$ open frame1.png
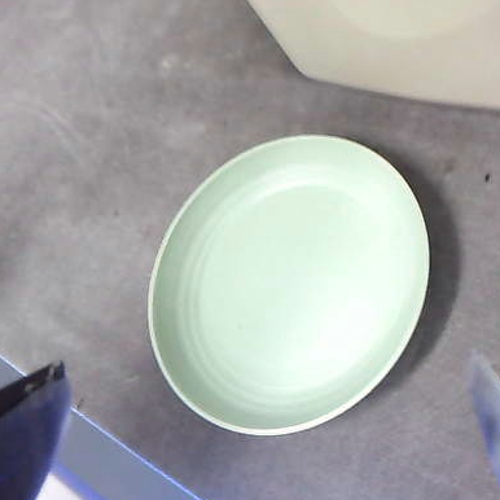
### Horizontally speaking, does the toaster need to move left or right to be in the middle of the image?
left

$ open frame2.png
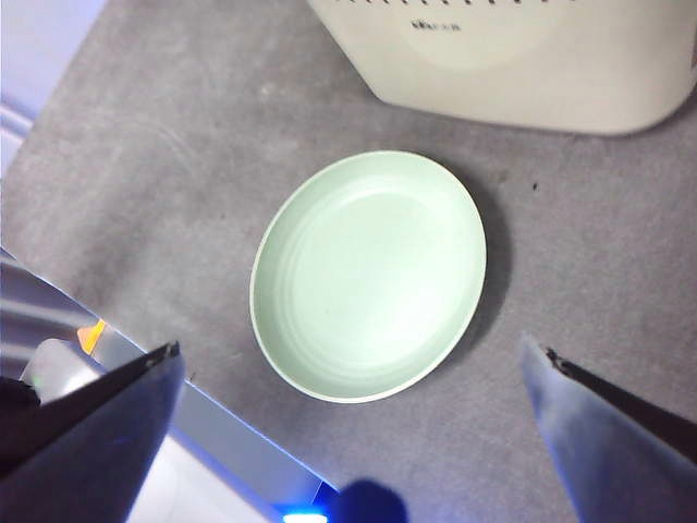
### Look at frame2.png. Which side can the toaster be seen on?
right

